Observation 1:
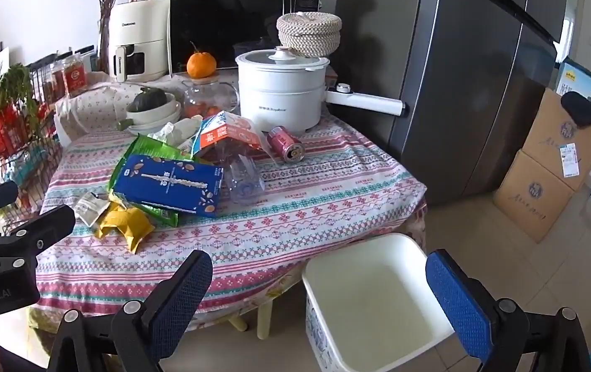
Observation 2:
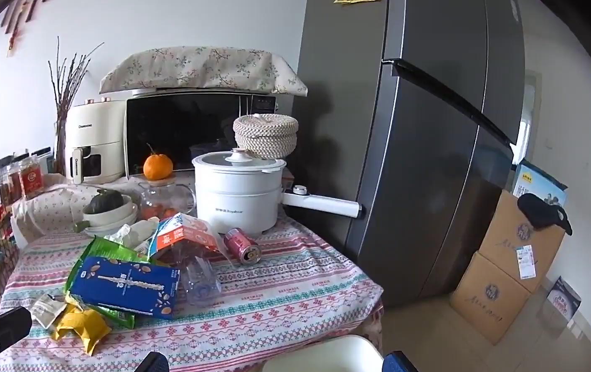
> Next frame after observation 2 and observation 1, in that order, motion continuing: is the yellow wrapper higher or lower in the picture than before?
higher
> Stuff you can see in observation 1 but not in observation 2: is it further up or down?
down
